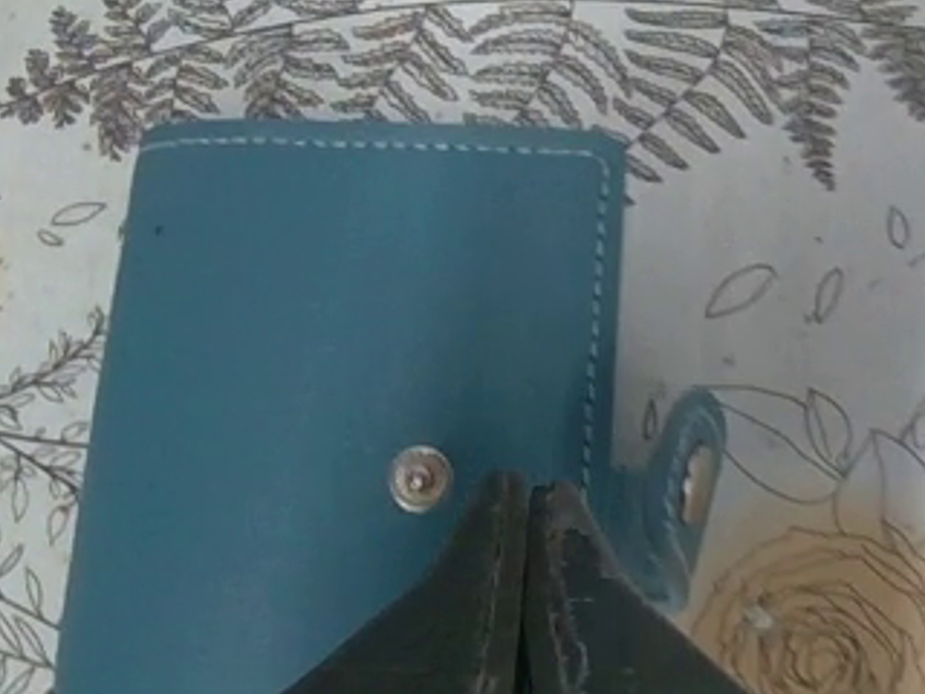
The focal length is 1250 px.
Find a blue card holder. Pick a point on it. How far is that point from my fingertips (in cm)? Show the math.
Where the fingertips would meet: at (528, 509), depth ≈ 14.9 cm
Blue card holder: at (365, 284), depth ≈ 17.5 cm
Ahead = object depth − fingertip depth = 17.5 − 14.9 = 2.6 cm
Right of the fingertips ≈ -2.3 cm
Down from the fingertips ≈ -2.8 cm
Total distance = √(ahead² + right² + down²) = √(2.6² + (-2.3)² + (-2.8)²) = 4.5 cm
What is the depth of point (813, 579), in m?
0.18
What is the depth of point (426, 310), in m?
0.17
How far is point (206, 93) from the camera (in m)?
0.21
